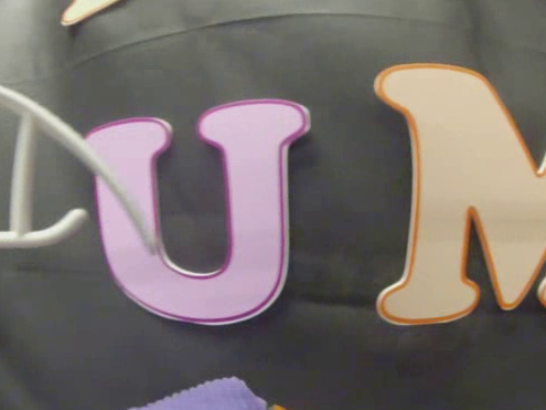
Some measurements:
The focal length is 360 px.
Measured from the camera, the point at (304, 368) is 15.4 inches away.
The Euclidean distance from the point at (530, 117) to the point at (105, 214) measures 22.5 inches.
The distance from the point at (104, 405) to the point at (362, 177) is 20.8 inches.
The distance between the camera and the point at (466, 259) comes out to 13.4 inches.
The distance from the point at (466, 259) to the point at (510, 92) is 9.1 inches.
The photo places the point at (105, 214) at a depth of 18.2 inches.
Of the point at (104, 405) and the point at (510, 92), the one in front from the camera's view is the point at (510, 92).
